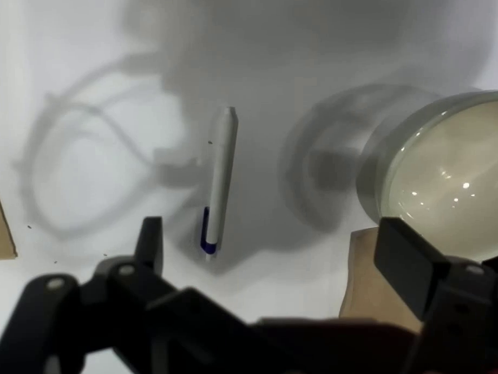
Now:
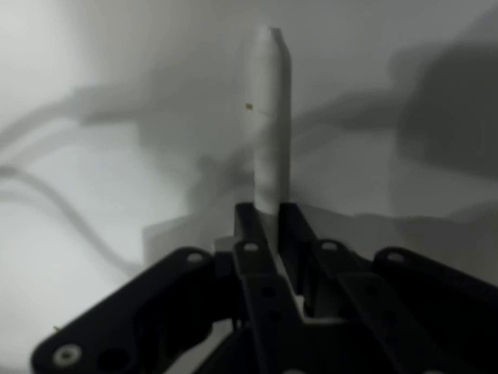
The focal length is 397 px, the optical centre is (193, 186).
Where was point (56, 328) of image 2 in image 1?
[101, 253]
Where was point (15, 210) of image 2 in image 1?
[84, 189]
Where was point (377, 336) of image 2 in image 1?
on the gripper
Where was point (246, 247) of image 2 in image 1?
on the gripper
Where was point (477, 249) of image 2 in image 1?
[316, 209]
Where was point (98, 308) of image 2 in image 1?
on the gripper
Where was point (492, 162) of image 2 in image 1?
[319, 167]
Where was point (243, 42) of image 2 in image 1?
[201, 112]
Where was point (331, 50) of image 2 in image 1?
[241, 116]
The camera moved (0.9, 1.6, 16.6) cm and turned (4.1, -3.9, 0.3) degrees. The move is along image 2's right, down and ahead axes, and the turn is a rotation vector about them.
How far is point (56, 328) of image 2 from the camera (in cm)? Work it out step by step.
Match in image 1: (101, 253)
Lens distortion: small
With the camera's turn undone = (101, 253) rotated by (-4.1, 3.9, -0.3) degrees = (128, 282)
Shift in x = 128 - 56 = 72 px
Pixels from centre = 128 - 193 = -65 px
Depth = (focal length * move right - pixels from centre * move ahead) / shift = (397 * 0.9 - (-65) * 16.6) / 72 = (357.3 - (-1079)) / 72 = 1436.3 / 72 = 19.9 cm
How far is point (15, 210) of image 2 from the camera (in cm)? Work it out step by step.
Match in image 1: (84, 189)
Lens distortion: small
With the camera's turn undone = (84, 189) rotated by (-4.1, 3.9, -0.3) degrees = (112, 218)
Shift in x = 112 - 15 = 97 px
Pixels from centre = 112 - 193 = -81 px
Depth = (focal length * move right - pixels from centre * move ahead) / shift = (397 * 0.9 - (-81) * 16.6) / 97 = (357.3 - (-1344.6)) / 97 = 1701.9 / 97 = 17.5 cm
